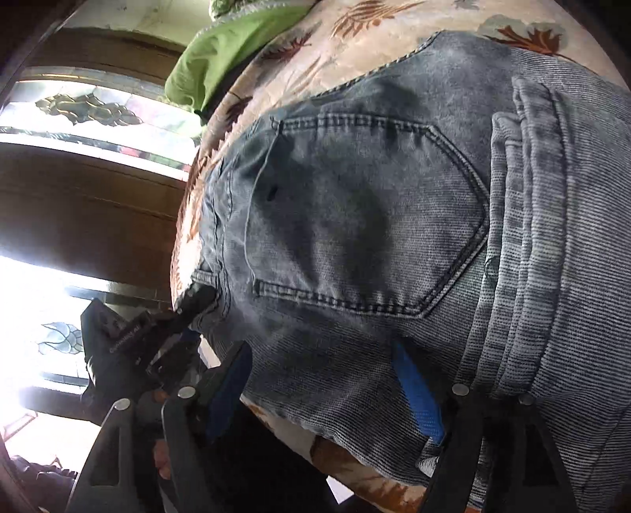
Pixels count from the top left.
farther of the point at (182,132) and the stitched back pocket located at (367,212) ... point at (182,132)
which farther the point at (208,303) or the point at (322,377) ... point at (208,303)
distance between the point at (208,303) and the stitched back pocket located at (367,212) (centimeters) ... 16.0
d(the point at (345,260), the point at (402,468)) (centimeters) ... 10.0
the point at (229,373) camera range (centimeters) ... 8.5
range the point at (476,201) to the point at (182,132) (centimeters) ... 103.2
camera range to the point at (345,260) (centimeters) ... 11.7
